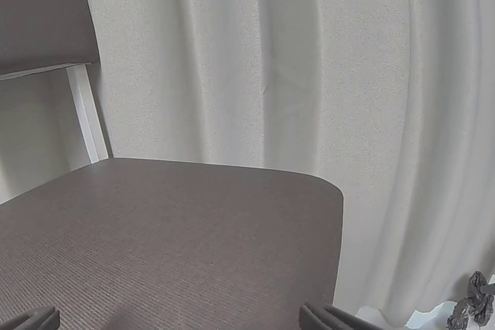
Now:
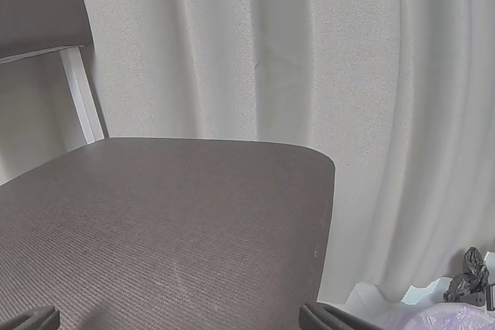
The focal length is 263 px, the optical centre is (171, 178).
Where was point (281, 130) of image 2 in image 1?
[288, 155]
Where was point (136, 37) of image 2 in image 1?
[143, 57]
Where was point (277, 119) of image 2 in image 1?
[284, 145]
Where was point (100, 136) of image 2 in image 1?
[104, 156]
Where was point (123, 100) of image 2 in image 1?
[128, 119]
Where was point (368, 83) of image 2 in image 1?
[376, 108]
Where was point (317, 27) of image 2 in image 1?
[326, 50]
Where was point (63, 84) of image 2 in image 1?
[68, 102]
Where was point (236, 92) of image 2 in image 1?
[244, 117]
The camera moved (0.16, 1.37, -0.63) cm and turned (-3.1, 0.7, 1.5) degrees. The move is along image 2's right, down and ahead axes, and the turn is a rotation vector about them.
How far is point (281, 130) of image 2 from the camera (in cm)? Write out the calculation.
In image 1: (288, 155)
Lens distortion: too large to triangulate
Depth ≈ 37.3 cm
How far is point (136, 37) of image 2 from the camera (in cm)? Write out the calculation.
In image 1: (143, 57)
Lens distortion: too large to triangulate
Depth ≈ 37.6 cm
